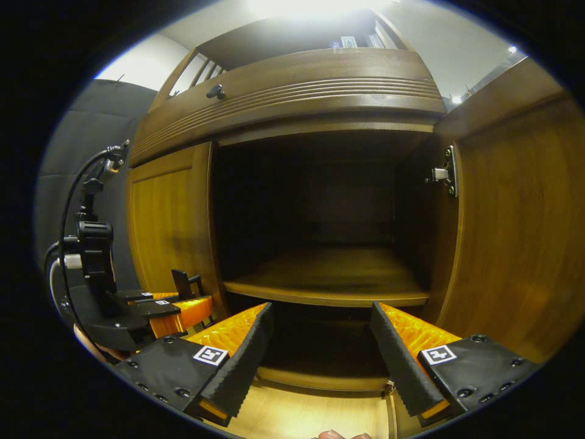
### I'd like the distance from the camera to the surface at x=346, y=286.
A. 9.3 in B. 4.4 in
A

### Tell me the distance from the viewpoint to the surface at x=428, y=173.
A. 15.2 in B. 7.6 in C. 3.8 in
B

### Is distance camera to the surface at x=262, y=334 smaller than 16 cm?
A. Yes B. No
A

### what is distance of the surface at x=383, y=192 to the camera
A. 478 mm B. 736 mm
A

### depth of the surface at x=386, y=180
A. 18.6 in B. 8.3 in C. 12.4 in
A

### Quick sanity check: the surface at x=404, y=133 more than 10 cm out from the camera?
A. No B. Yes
B

